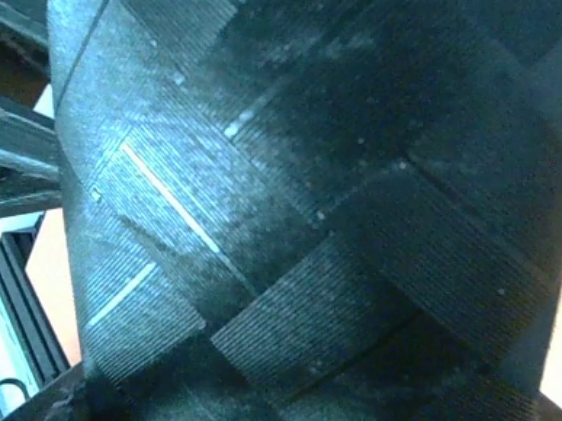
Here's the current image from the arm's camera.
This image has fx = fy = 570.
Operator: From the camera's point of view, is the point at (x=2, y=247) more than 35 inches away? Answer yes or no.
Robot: no
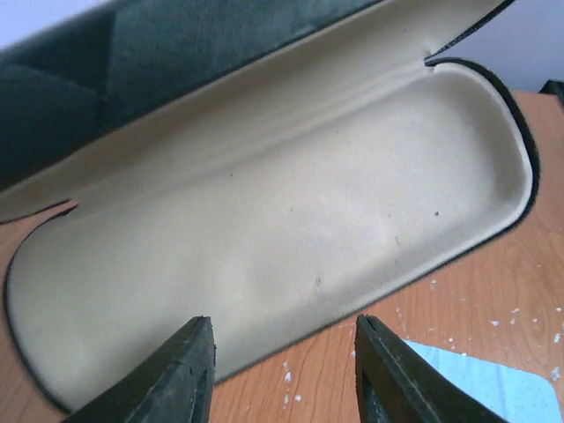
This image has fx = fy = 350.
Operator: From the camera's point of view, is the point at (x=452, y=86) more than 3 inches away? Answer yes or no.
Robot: yes
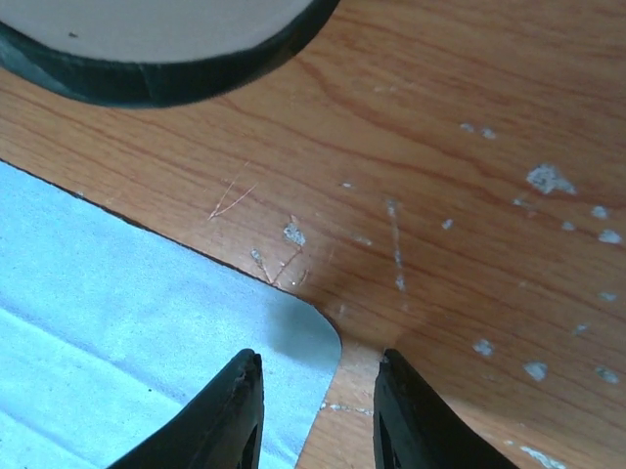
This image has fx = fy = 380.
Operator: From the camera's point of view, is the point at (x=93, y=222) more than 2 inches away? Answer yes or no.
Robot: yes
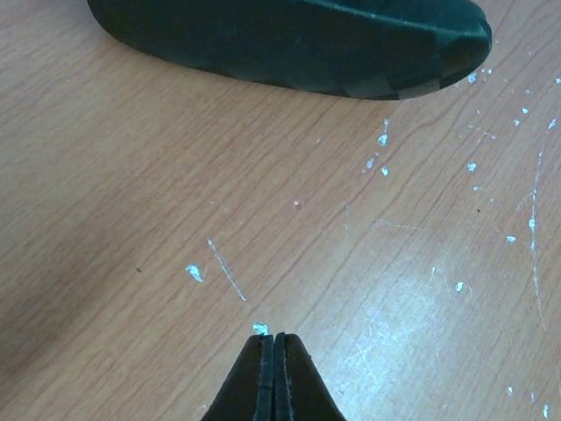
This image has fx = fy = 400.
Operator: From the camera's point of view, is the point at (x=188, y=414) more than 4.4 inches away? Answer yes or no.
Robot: yes
